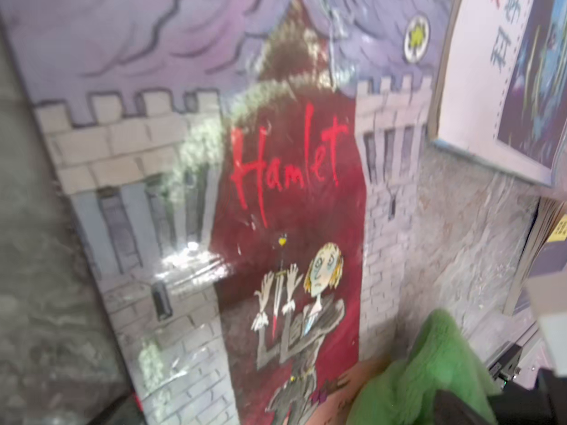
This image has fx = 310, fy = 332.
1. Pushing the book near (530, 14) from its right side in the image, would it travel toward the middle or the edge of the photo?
the middle
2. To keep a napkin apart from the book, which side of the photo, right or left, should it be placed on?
left
